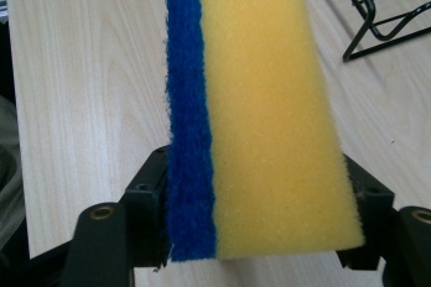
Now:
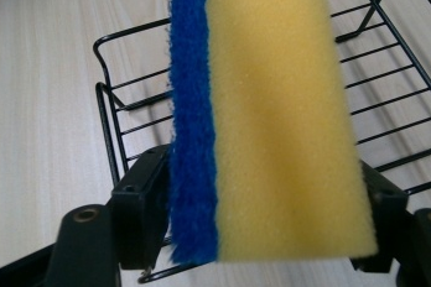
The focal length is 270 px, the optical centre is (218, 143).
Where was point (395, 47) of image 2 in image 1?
out of view
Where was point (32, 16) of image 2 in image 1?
out of view
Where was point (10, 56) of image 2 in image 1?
out of view
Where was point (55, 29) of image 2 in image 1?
out of view
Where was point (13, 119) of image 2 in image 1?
out of view
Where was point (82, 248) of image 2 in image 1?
on the gripper
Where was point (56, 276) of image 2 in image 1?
on the gripper
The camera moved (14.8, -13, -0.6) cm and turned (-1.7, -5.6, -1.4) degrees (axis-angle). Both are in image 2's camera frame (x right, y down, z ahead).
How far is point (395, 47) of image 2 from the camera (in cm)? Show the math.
In image 1: out of view, so can't triangulate
Depth by eye ≈ 21.0 cm
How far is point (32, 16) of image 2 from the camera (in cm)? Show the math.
In image 1: out of view, so can't triangulate
Depth by eye ≈ 26.0 cm
